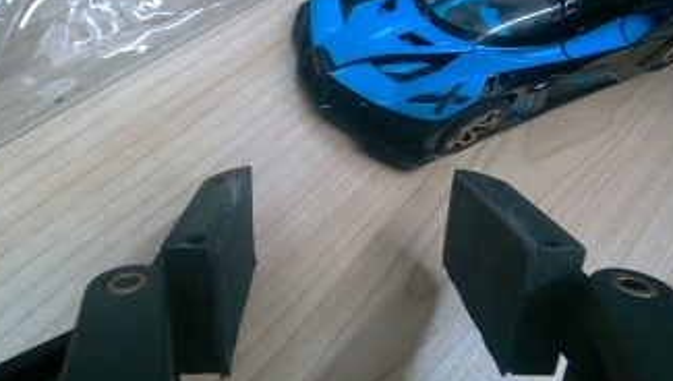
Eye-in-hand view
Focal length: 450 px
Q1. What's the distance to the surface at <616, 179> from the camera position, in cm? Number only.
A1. 13.8

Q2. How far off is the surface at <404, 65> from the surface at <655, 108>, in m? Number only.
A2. 0.094

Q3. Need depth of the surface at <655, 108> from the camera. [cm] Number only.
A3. 15.4

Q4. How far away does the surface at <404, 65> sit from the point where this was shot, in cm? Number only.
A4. 11.9

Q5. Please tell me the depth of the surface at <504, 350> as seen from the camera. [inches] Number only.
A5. 3.0

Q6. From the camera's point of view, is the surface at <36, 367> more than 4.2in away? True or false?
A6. false

